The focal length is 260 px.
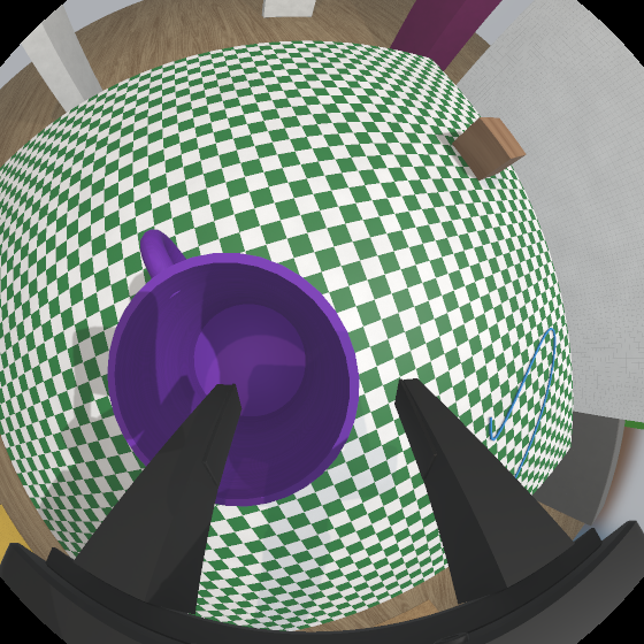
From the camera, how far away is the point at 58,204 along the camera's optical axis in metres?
0.126

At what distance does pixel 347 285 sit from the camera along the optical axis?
6.91 inches

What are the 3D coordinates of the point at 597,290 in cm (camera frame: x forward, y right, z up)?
(24.2, 45.6, 5.2)

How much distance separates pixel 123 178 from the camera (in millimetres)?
143

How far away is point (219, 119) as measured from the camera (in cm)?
16.2

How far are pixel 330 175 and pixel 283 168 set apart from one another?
37 mm

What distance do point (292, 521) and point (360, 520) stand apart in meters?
0.057

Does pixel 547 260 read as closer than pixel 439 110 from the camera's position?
No

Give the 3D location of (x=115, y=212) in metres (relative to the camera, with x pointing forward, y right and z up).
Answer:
(0.142, -0.162, 0.086)

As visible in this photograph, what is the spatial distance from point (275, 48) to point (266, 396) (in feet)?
1.254

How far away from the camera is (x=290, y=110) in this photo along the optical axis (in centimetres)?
17.6

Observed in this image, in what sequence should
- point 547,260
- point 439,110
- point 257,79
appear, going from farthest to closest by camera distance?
point 547,260 > point 439,110 > point 257,79

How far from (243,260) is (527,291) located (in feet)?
0.968

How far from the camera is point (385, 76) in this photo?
0.675 ft

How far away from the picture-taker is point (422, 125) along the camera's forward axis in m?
0.207

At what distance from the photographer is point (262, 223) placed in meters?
0.166

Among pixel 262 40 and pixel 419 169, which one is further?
pixel 262 40
